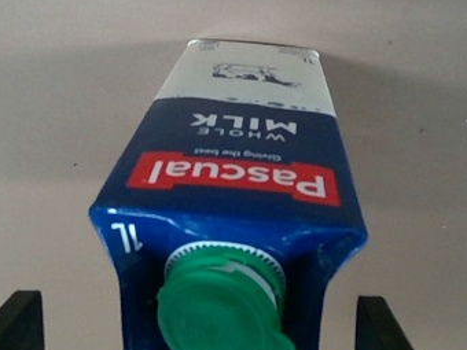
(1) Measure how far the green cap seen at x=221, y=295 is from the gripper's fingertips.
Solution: Around 50 millimetres, I'd say.
